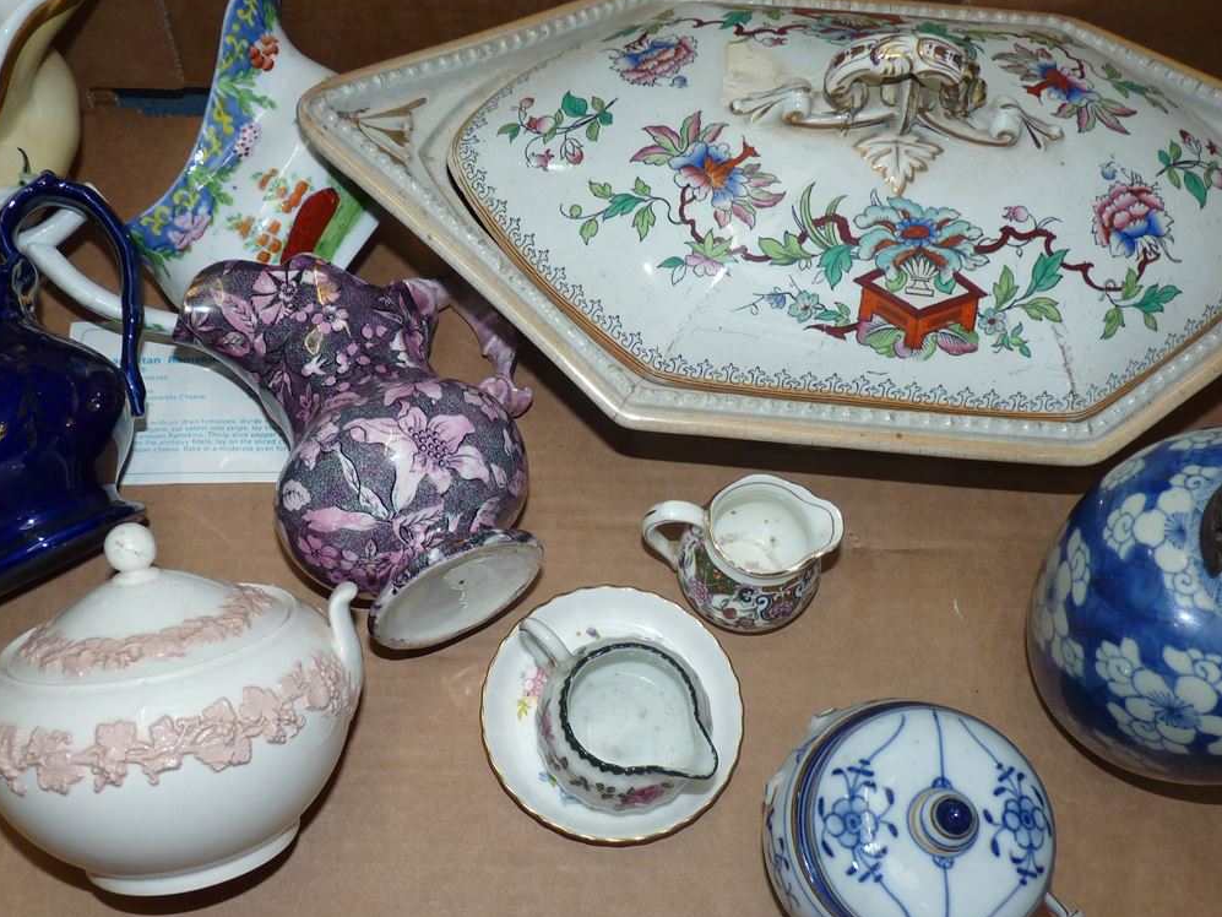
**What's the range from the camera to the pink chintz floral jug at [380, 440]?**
~51.4 centimeters

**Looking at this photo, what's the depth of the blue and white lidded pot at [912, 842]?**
~47.4 centimeters

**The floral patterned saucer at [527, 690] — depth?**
~56.8 centimeters

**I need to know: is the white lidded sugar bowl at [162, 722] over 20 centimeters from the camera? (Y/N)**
Y

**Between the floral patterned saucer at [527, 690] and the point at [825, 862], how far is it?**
~13.8 centimeters

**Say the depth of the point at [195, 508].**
~61.3 centimeters

